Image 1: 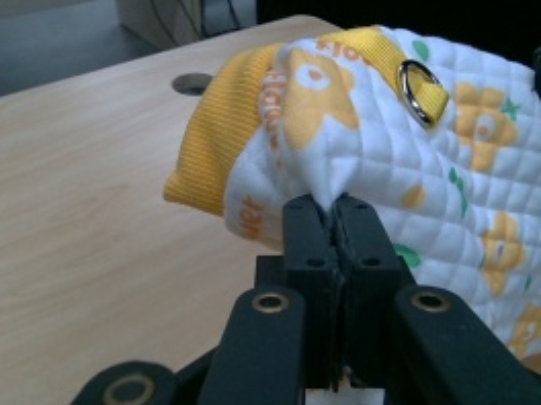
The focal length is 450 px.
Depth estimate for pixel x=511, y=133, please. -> Around 15.7 cm
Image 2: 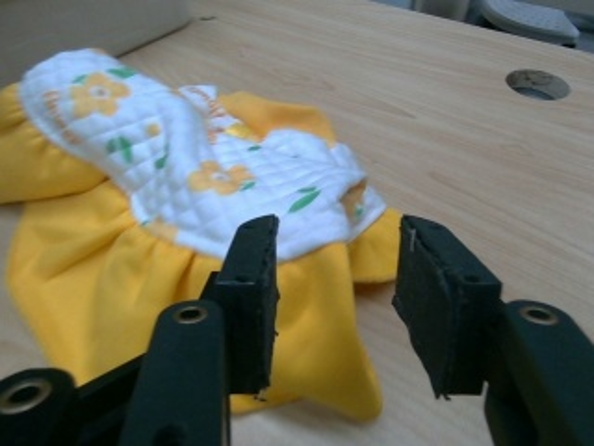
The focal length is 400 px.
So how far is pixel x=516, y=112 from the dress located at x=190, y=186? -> Around 25.6 cm
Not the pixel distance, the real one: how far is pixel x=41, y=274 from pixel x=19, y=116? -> Around 8.5 cm
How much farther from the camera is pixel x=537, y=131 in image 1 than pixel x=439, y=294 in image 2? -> 8.2 cm
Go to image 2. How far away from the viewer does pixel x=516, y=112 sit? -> Around 30.0 cm
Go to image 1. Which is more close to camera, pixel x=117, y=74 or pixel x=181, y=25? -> Pixel x=117, y=74
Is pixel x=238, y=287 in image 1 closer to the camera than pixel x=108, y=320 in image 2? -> No
